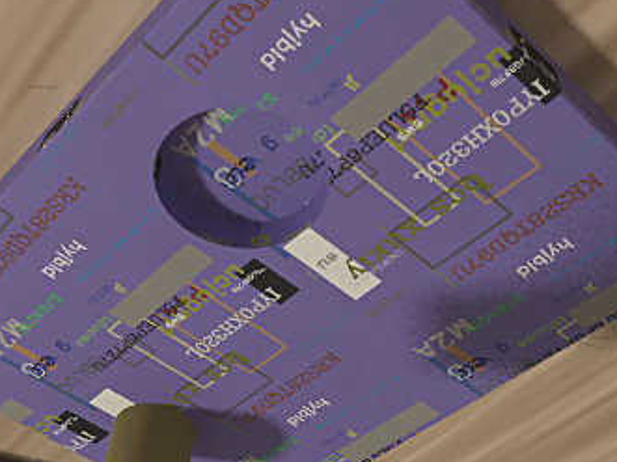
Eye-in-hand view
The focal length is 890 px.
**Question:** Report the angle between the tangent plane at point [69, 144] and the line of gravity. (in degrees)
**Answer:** 89

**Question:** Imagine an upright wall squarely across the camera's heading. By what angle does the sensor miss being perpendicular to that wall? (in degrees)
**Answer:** 40

